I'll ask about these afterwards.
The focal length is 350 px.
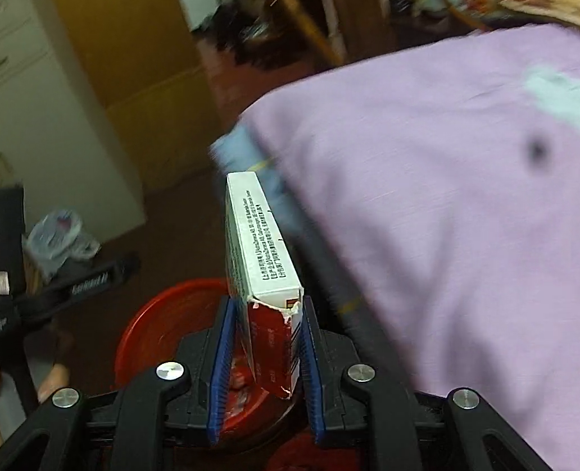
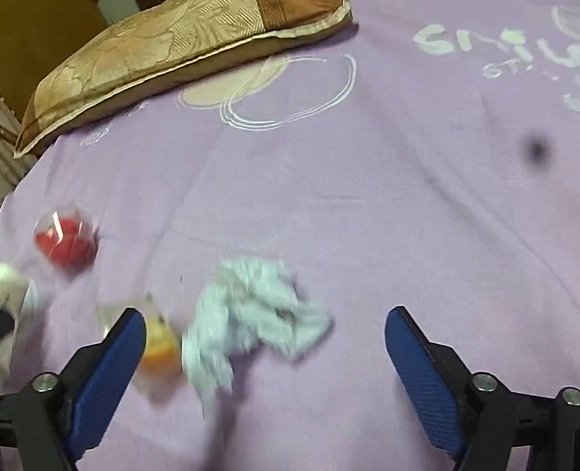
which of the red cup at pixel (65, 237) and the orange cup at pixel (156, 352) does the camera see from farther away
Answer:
the red cup
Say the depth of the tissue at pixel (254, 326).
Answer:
about 15.3cm
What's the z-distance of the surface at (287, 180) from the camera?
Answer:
about 23.8cm
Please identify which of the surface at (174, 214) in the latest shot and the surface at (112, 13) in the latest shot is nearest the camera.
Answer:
the surface at (174, 214) in the latest shot
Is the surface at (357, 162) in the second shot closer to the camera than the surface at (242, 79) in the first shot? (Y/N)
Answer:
Y
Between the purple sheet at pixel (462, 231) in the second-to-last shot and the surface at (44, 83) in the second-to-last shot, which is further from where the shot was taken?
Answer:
the surface at (44, 83) in the second-to-last shot
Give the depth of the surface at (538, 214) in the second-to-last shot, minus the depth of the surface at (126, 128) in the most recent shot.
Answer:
-20.2cm
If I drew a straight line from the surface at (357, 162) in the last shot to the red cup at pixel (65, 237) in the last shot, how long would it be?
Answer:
about 22.3cm
